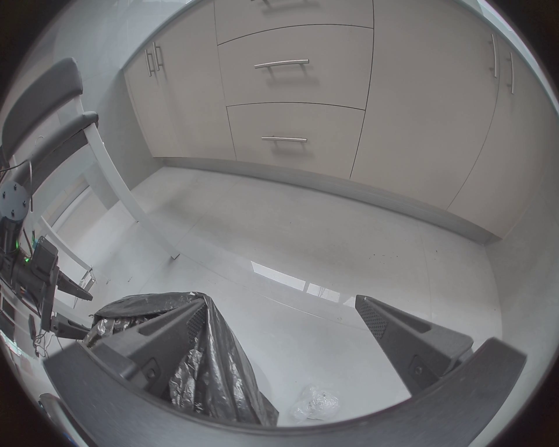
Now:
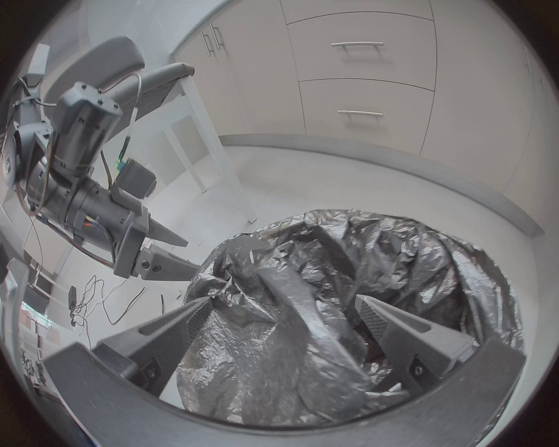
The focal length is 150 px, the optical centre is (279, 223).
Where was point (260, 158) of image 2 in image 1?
[196, 184]
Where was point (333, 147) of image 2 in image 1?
[265, 172]
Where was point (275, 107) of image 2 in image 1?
[206, 133]
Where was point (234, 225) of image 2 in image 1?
[159, 261]
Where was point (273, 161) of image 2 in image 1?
[207, 188]
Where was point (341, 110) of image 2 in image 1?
[267, 136]
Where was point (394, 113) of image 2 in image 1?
[320, 137]
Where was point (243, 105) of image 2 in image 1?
[178, 129]
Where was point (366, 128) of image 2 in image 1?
[293, 154]
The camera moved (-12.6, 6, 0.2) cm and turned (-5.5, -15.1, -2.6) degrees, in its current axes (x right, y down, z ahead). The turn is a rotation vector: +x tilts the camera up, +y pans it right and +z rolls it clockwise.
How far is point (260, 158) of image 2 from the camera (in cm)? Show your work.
In image 1: (196, 184)
Lens distortion: too large to triangulate
Depth ≈ 78.0 cm
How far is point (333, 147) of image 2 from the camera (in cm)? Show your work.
In image 1: (265, 172)
Lens distortion: too large to triangulate
Depth ≈ 62.4 cm
